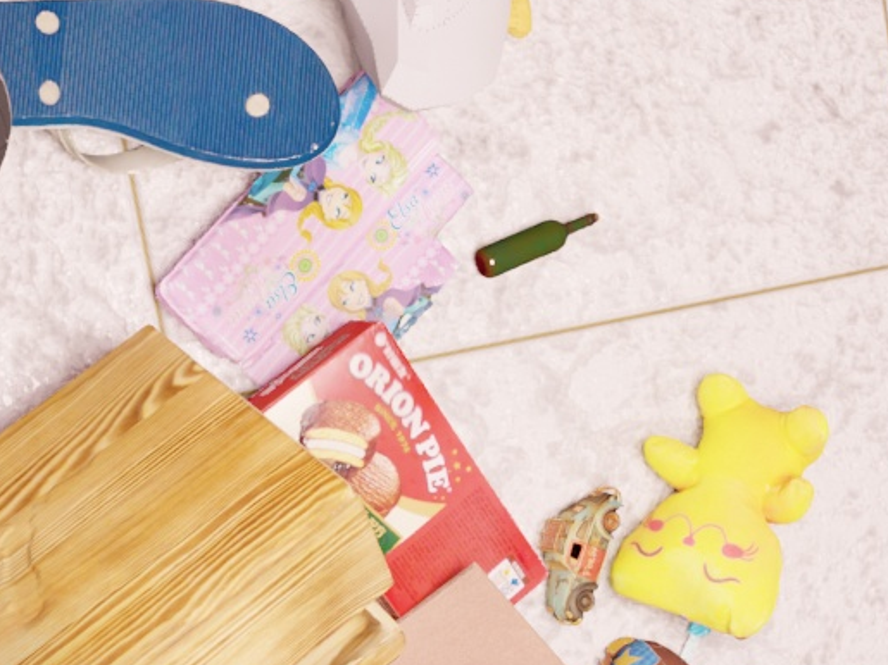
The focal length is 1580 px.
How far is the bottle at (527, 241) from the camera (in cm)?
119.6
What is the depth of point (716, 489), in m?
1.182
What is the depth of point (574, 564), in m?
1.179
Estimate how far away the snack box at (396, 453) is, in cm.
113.4
